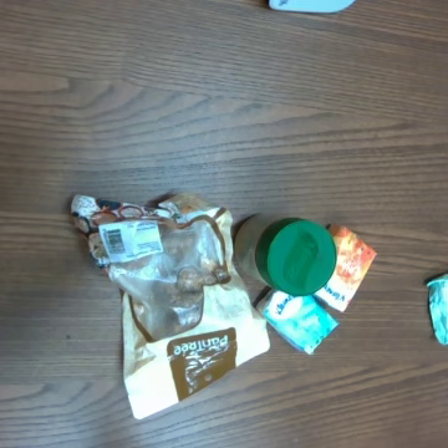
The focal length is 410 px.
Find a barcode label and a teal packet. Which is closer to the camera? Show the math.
Barcode label: at (130, 237), depth ≈ 34.6 cm
Teal packet: at (299, 317), depth ≈ 40.7 cm
Compare the depths: 34.6 < 40.7
Closer to the camera: barcode label
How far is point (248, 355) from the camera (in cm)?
41.8
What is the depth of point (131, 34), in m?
0.37
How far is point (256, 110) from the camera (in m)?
0.41
